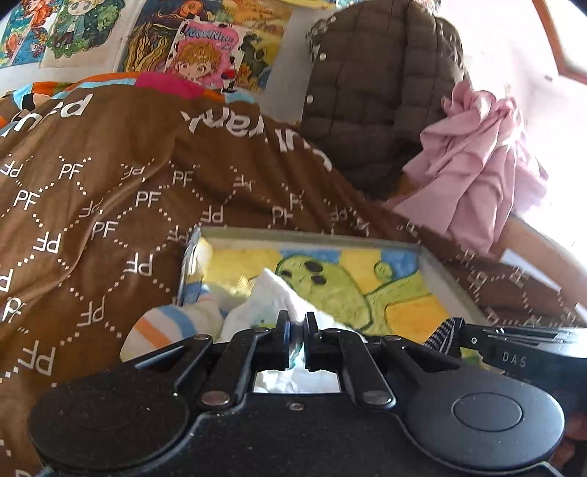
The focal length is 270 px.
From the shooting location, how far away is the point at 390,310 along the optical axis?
0.327m

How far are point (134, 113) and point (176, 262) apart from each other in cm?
29.2

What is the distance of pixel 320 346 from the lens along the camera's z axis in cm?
10.1

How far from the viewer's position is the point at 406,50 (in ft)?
1.699

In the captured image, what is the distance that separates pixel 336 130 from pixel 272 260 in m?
0.453

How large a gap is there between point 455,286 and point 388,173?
0.349 meters

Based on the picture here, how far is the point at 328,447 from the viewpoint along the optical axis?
0.045 meters

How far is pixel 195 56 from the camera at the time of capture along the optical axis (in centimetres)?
67.2

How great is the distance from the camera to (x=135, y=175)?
308 mm

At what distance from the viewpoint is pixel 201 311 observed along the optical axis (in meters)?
0.187

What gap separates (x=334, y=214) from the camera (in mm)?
462

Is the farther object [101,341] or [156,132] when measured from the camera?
[156,132]

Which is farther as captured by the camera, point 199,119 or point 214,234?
point 199,119

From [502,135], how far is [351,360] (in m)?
0.598

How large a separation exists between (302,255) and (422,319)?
7.17 inches

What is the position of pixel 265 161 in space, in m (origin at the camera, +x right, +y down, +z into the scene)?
(-0.052, -0.153, 0.440)

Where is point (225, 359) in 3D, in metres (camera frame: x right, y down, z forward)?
(-0.022, 0.032, 0.078)

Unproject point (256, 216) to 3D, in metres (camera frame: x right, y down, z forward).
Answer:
(-0.056, -0.052, 0.382)

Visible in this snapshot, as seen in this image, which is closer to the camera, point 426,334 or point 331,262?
point 426,334

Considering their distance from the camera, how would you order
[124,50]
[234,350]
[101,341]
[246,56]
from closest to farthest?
[234,350] → [101,341] → [124,50] → [246,56]

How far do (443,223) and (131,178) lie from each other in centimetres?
48.3

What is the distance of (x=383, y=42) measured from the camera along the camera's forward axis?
532 mm

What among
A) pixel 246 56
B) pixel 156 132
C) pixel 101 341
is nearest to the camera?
pixel 101 341
